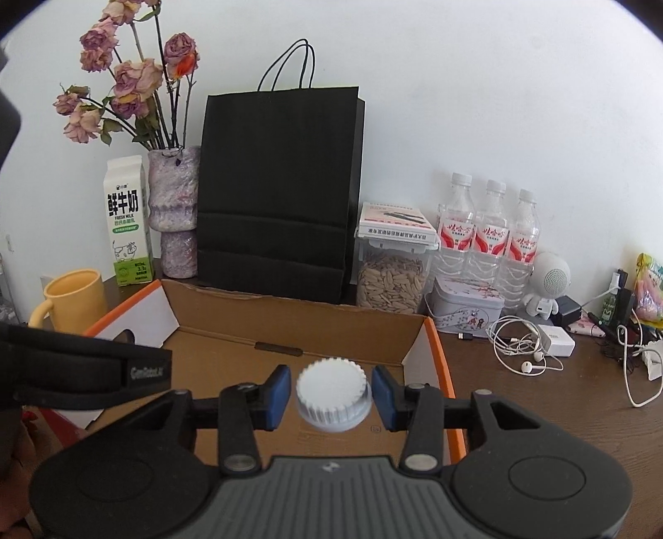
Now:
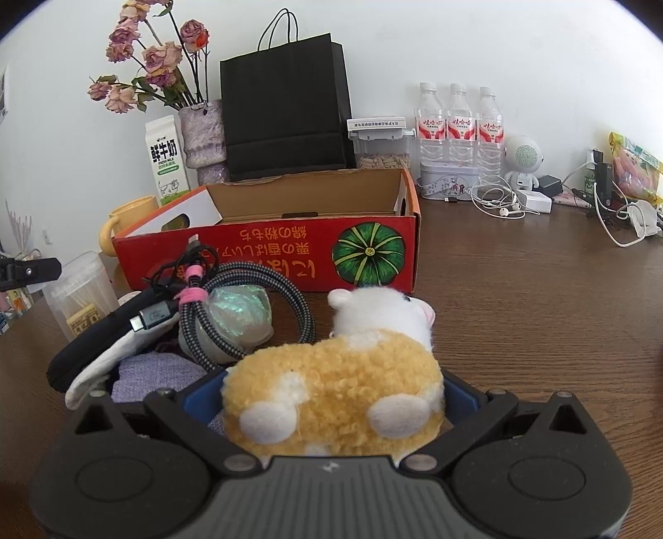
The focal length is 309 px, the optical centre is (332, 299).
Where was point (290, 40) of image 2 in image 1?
[302, 84]
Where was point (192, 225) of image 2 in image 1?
[137, 342]
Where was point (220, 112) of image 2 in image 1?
[197, 164]
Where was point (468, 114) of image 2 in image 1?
[503, 224]
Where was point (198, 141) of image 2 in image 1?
[164, 198]
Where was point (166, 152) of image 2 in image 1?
[125, 206]
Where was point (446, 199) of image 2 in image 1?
[461, 335]
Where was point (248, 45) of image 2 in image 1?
[245, 82]
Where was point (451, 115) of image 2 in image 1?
[483, 221]
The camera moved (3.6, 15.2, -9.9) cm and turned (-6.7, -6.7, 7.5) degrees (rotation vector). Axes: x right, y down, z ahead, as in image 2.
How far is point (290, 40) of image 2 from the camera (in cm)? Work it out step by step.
Match in image 1: (302, 84)
Lens distortion: too large to triangulate
Depth ≈ 49.0 cm
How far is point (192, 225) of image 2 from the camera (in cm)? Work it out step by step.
Match in image 1: (137, 342)
Lens distortion: too large to triangulate
Depth ≈ 42.4 cm
